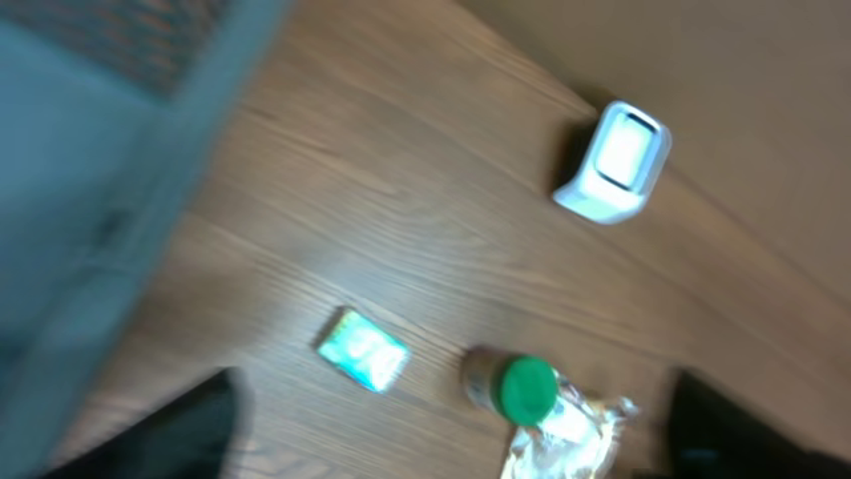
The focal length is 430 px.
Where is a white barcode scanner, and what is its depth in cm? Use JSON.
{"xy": [607, 190], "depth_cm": 51.1}
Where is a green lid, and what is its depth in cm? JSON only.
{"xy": [527, 386], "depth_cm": 41.2}
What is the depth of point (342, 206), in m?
0.450
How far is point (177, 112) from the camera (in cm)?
14.6
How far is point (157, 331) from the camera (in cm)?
37.4
